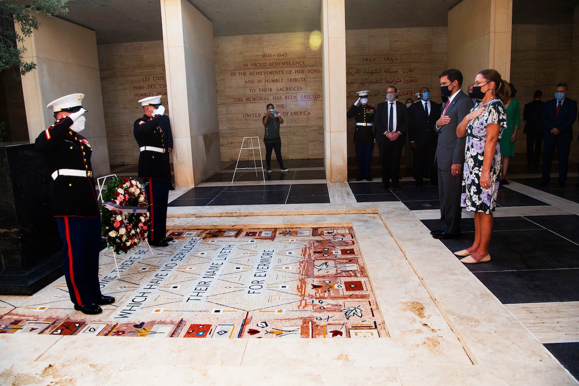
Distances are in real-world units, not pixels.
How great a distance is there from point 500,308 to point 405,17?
9.76 m

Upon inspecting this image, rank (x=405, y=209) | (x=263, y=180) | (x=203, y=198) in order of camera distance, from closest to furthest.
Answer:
(x=405, y=209)
(x=203, y=198)
(x=263, y=180)

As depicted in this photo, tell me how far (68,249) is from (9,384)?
44.1 inches

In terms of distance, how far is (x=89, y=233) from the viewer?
3477mm

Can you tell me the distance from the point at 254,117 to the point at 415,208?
315 inches

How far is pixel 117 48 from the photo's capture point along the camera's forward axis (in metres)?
13.0

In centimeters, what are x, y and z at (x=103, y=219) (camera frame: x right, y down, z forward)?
(-176, 25, 410)

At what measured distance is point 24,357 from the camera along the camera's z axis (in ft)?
9.16

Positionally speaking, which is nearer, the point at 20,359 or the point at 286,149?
the point at 20,359

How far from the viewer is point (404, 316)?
120 inches

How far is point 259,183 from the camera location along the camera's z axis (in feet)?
28.9

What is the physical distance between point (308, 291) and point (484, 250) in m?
1.61

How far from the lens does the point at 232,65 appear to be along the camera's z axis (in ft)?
42.2

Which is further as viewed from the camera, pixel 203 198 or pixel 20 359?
pixel 203 198

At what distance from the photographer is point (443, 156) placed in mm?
4453

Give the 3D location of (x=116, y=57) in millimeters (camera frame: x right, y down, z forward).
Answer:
(-5204, -4092, 13086)

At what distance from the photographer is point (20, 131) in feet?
45.8

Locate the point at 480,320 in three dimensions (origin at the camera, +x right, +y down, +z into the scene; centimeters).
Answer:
(124, 83, 283)

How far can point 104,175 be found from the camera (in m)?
11.3

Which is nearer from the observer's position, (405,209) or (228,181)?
(405,209)

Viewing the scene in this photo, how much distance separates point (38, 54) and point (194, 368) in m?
9.14

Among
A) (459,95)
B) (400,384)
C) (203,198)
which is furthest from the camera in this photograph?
(203,198)

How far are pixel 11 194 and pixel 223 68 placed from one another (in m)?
9.67
